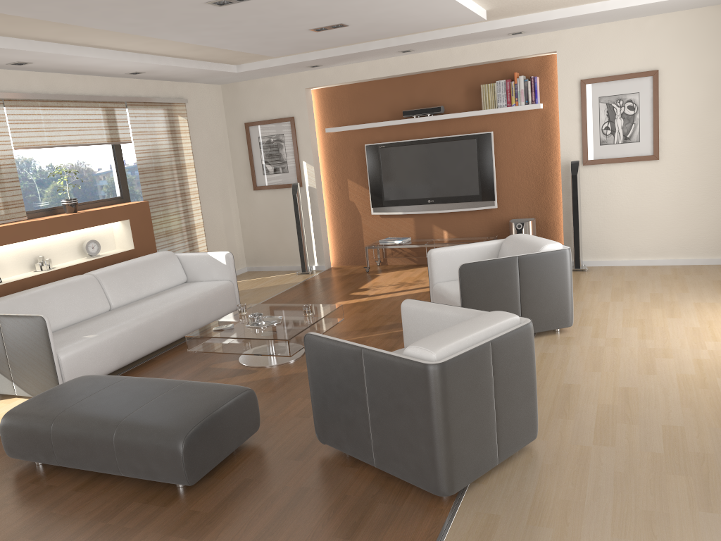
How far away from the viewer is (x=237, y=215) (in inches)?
335

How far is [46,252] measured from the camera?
592 centimetres

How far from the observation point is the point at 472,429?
275 centimetres

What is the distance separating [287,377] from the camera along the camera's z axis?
14.6 ft

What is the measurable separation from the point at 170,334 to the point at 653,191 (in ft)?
16.4

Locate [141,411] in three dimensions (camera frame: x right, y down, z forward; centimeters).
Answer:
(-113, 73, 323)

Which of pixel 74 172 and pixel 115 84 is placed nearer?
pixel 74 172

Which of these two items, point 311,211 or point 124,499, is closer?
point 124,499

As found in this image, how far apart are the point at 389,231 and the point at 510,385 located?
519 cm

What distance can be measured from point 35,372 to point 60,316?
2.42ft

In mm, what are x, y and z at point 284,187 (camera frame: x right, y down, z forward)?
(-997, -1089, 8148)

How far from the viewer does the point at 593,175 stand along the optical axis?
667 centimetres

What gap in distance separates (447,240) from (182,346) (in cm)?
343

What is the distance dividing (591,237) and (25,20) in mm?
5594

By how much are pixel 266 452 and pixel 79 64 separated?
4049mm

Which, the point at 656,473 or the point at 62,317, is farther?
the point at 62,317

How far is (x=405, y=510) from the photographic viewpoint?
2725 mm

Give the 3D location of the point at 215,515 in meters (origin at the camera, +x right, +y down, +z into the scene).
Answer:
(-0.66, 1.11, 2.84)

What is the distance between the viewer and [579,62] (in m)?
6.48

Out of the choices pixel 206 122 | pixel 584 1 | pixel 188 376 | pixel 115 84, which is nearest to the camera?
pixel 188 376

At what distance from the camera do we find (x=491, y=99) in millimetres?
6966

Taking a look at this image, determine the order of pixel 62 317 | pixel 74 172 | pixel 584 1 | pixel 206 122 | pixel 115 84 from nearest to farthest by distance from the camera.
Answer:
pixel 62 317 < pixel 584 1 < pixel 74 172 < pixel 115 84 < pixel 206 122

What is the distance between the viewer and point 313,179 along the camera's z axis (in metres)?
7.98
